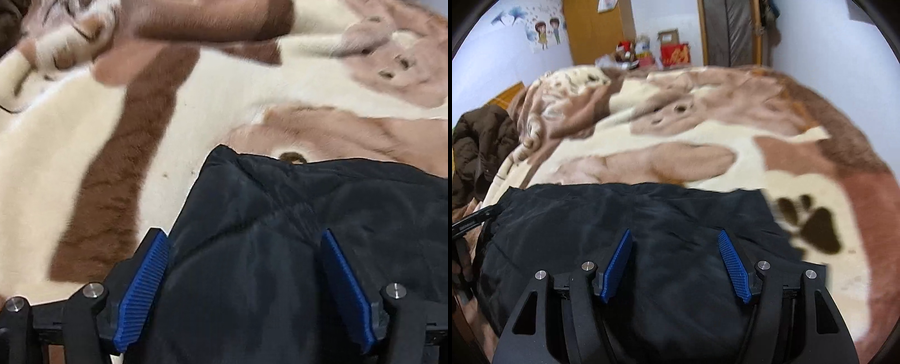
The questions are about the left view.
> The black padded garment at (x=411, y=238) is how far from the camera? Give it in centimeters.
Roughly 13.0 cm
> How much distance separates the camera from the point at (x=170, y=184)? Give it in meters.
Roughly 0.245 m
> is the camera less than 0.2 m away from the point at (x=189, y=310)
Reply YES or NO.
YES
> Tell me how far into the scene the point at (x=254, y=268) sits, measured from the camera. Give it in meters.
Roughly 0.116 m
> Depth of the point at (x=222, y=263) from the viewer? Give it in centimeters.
Roughly 11.7 cm
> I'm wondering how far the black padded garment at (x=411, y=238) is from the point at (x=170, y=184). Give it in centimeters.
Roughly 18.8 cm
